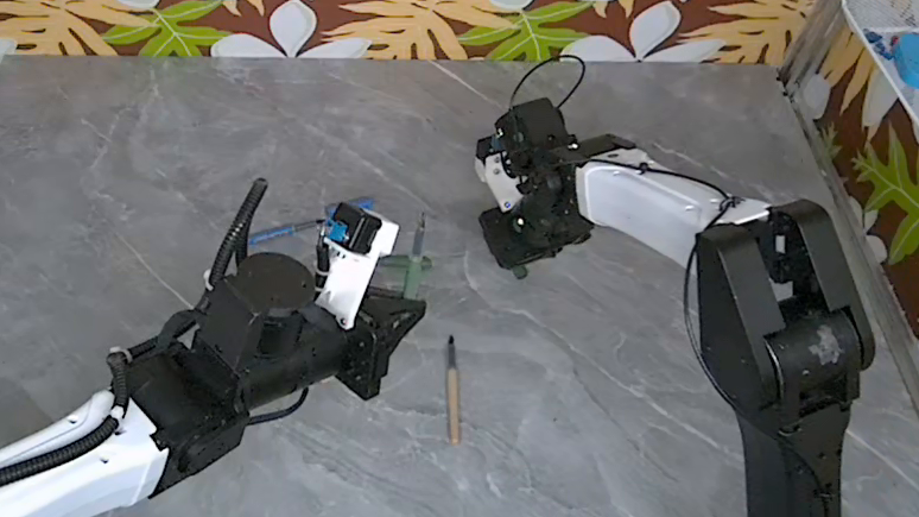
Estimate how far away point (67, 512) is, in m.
0.519
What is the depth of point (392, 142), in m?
1.148
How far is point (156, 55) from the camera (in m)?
1.251
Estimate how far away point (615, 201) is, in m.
0.725
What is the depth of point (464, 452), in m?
0.891
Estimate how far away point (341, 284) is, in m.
0.684
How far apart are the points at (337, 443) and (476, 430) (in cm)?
14.5
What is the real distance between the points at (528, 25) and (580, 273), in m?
0.371
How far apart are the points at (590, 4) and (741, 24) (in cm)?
21.8
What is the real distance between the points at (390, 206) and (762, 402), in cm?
56.1
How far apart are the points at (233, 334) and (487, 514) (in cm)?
41.5
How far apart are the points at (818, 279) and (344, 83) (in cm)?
74.1
